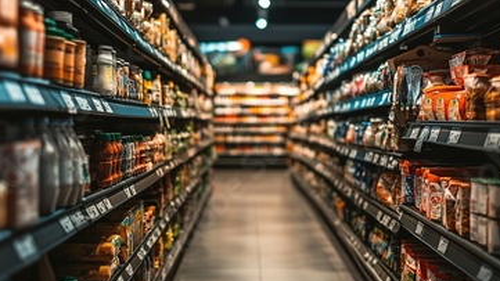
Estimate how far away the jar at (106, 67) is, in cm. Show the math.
Opposite edges: (106, 45), (106, 95)
True size ≈ 21.6 cm
Apparent size = 95 - 45 = 50 px
Focal length ≈ 580 px
Depth = focal length * true size / apparent size = 580 * 21.6 / 50 = 250.6 cm
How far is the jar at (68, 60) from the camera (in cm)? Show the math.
Opposite edges: (70, 35), (68, 85)
True size ≈ 16.2 cm
Apparent size = sqrt((70 - 68)^2 + (85 - 35)^2) = 50 px
Depth = focal length * true size / apparent size = 580 * 16.2 / 50 = 187.9 cm
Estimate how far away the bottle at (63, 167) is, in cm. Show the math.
Opposite edges: (61, 127), (66, 205)
True size ≈ 24.1 cm
Apparent size = sqrt((66 - 61)^2 + (205 - 127)^2) = 78 px
Depth = focal length * true size / apparent size = 580 * 24.1 / 78 = 179.2 cm
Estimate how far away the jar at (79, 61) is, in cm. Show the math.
Opposite edges: (80, 39), (79, 88)
True size ≈ 16.8 cm
Apparent size = sqrt((80 - 79)^2 + (88 - 39)^2) = 49 px
Depth = focal length * true size / apparent size = 580 * 16.8 / 49 = 198.9 cm
